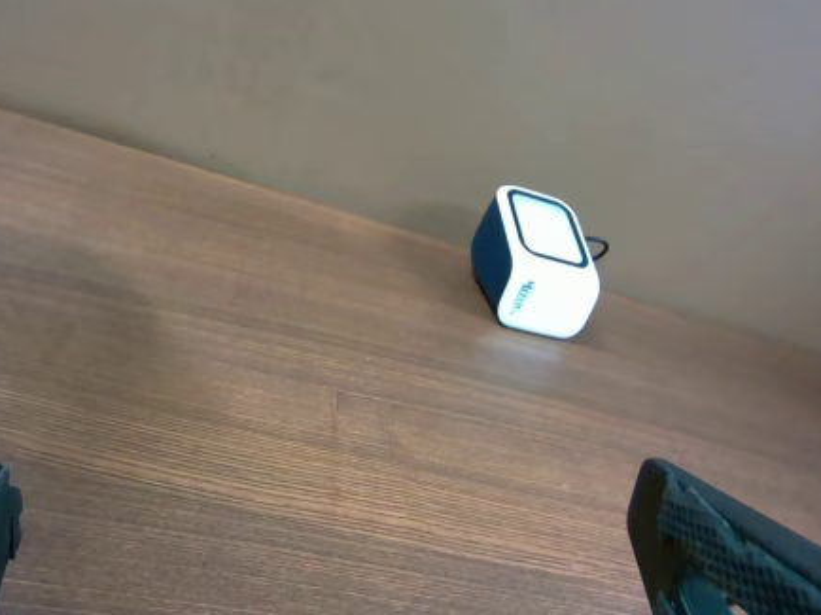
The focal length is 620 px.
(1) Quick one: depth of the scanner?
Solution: 516 mm
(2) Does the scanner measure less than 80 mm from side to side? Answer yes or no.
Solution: no
